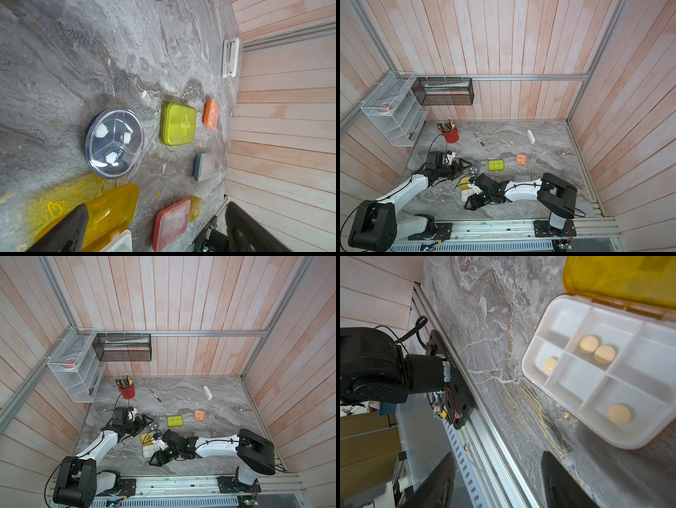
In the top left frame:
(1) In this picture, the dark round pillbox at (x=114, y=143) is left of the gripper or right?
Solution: left
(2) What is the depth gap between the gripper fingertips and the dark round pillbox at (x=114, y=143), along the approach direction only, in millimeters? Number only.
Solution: 74
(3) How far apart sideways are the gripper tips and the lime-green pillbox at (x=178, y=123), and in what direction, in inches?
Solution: right 1.5
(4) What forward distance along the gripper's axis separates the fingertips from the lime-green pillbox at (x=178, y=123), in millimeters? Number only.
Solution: 154
